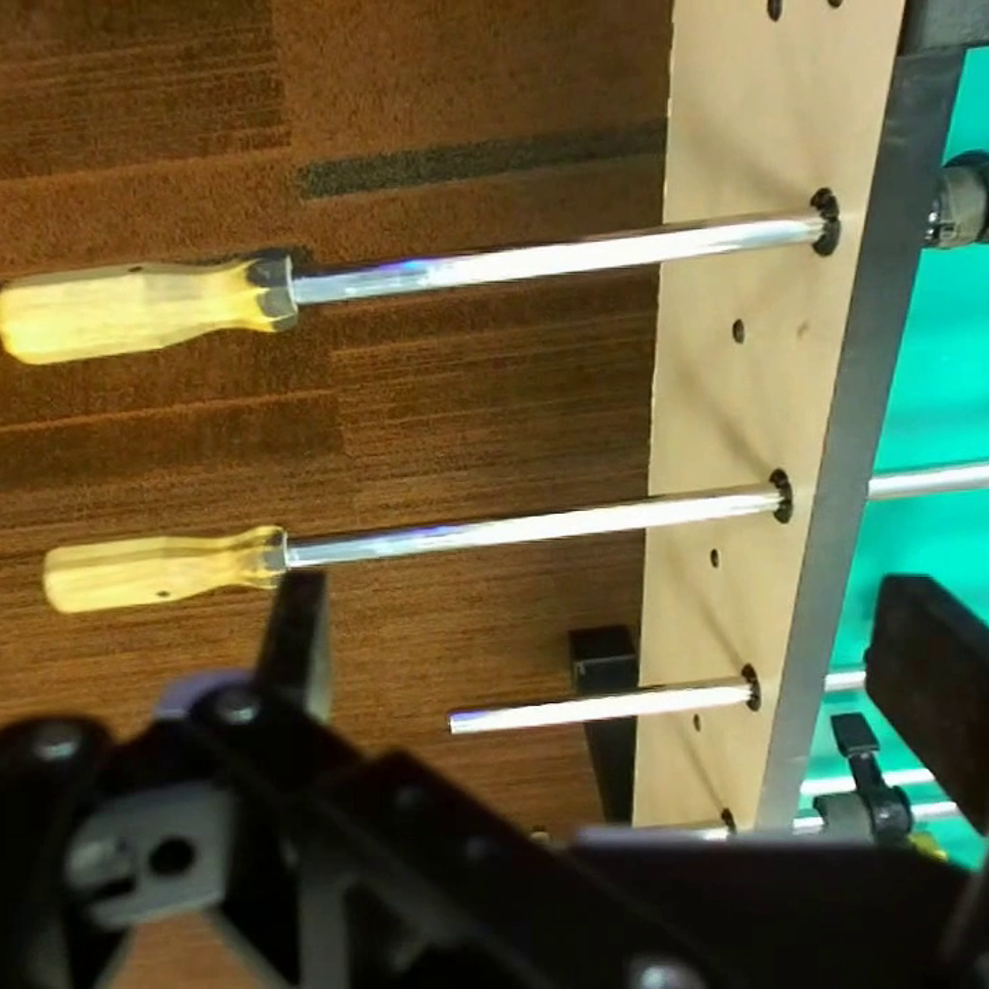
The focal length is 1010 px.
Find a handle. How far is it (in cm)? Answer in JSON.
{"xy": [165, 567], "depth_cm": 52.1}
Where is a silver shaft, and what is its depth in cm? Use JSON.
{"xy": [709, 695], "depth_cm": 63.9}
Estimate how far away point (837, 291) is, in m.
0.438
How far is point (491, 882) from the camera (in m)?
0.081
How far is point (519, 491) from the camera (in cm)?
153.0
